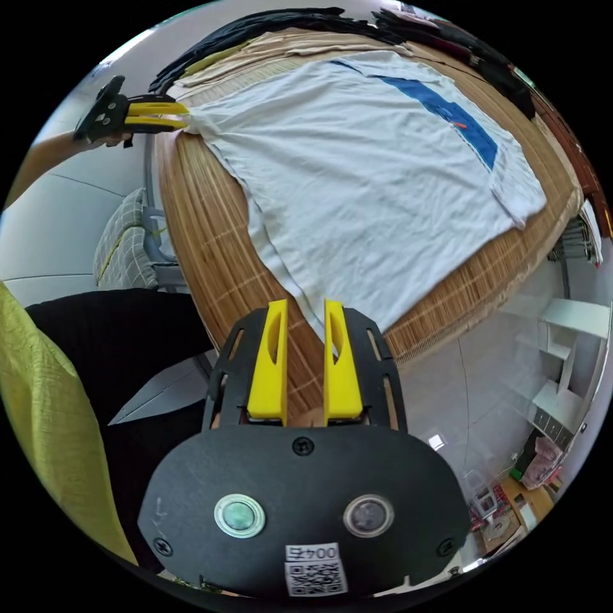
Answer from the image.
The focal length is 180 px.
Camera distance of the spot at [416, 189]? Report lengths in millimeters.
About 250 millimeters
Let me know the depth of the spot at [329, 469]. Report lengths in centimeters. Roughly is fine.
About 4 centimeters
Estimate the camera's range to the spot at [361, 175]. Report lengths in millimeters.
About 263 millimeters
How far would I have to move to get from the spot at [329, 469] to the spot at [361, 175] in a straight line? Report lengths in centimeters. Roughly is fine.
About 38 centimeters
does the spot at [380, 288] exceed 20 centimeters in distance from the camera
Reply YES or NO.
YES
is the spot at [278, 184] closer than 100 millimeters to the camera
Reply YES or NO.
NO
